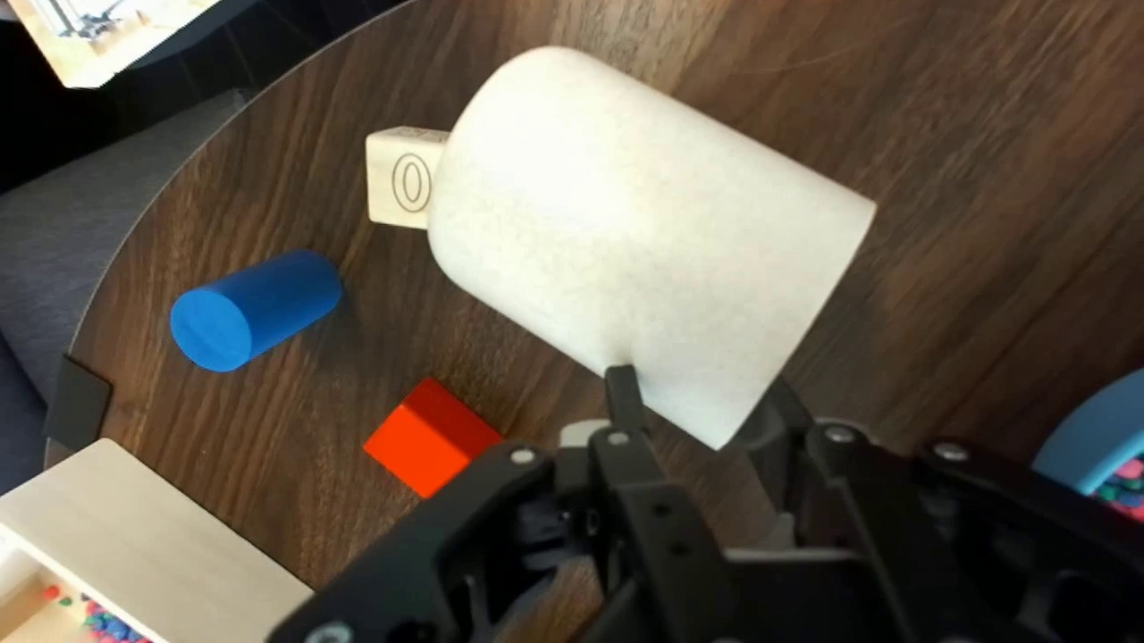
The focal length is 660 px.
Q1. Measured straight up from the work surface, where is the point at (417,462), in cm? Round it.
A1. 3

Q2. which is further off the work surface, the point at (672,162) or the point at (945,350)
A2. point at (672,162)

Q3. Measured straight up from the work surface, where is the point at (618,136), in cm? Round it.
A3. 8

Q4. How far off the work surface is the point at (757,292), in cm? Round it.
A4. 10

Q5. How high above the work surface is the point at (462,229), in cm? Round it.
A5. 8

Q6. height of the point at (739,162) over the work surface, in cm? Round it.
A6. 8

